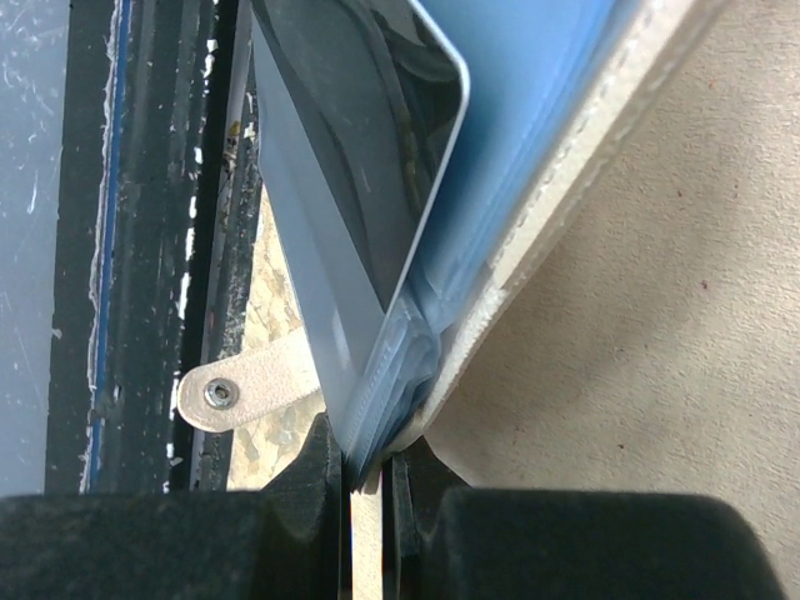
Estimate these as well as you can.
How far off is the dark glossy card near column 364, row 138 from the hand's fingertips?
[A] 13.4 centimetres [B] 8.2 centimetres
B
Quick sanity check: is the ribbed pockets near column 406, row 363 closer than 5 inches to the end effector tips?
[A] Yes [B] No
A
